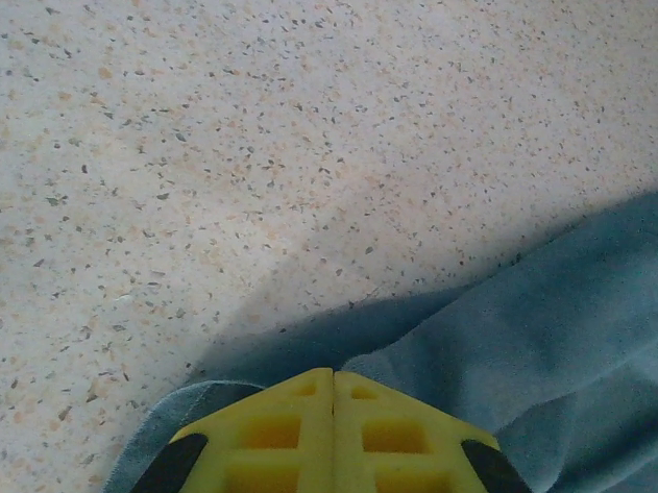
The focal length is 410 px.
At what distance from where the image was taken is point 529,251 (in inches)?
9.06

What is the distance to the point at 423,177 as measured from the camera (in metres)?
0.209

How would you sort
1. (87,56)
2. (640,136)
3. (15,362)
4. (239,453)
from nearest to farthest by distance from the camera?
(239,453)
(15,362)
(87,56)
(640,136)

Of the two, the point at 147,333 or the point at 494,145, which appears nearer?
the point at 147,333

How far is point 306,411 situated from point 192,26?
0.551ft

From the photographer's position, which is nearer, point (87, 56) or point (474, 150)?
point (87, 56)

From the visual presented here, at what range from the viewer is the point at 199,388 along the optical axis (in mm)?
143

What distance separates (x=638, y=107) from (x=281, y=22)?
273 mm

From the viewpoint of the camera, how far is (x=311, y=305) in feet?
0.570

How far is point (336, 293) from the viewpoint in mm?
179

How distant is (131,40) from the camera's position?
6.34 inches

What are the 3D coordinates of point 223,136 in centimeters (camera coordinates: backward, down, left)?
(-17.0, -4.6, 4.4)

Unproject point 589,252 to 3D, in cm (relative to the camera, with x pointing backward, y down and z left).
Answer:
(-21.9, 0.3, -14.2)

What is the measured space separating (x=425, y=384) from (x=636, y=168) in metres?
0.240

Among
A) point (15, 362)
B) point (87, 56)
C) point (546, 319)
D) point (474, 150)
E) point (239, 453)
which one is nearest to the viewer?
point (239, 453)

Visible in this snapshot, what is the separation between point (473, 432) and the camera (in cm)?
6.5

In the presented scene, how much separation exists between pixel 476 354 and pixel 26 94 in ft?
0.657

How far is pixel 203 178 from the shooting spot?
0.164 metres

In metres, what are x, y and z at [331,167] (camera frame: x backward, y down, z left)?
(-0.188, -0.037, -0.001)

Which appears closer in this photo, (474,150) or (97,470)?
(97,470)

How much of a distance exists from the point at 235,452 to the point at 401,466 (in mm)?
25

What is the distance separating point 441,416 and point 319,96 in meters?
0.159

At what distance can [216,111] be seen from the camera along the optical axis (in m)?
0.171
